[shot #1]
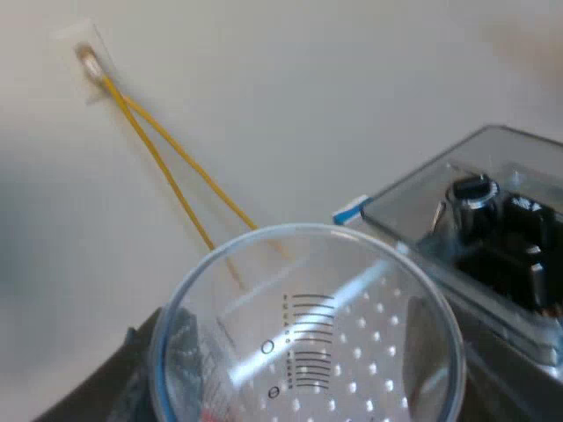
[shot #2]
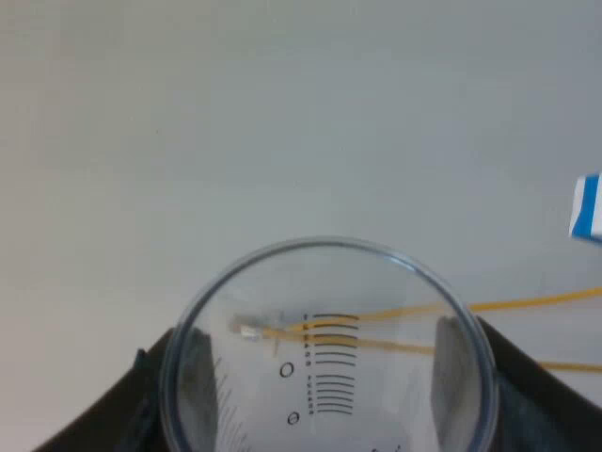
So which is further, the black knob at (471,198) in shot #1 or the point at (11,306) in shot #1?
The point at (11,306) in shot #1 is deeper.
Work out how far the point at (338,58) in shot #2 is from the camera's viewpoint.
Around 0.733 m.
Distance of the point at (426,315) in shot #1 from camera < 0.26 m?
Yes.
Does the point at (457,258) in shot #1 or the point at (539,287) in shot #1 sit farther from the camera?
The point at (457,258) in shot #1, by depth.
